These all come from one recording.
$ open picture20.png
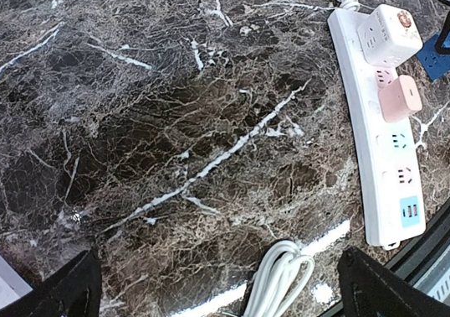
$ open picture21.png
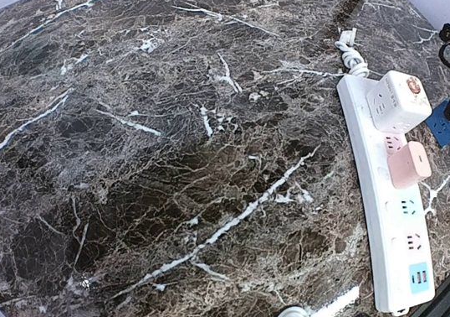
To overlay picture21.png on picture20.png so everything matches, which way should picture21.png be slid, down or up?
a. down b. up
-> b.
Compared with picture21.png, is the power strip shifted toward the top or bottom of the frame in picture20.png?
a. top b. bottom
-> a.
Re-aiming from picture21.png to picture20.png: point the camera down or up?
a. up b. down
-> b.
